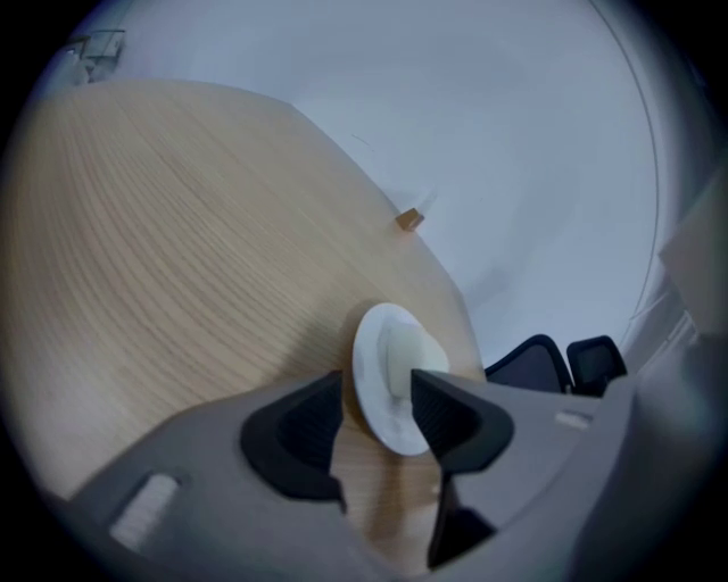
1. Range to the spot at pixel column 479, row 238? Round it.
Roughly 50 centimetres.
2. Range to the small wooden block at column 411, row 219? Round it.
Roughly 42 centimetres.
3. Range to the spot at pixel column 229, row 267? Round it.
Roughly 9 centimetres.
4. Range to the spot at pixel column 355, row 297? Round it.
Roughly 18 centimetres.
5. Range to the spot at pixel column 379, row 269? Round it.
Roughly 24 centimetres.
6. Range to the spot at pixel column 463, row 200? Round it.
Roughly 44 centimetres.
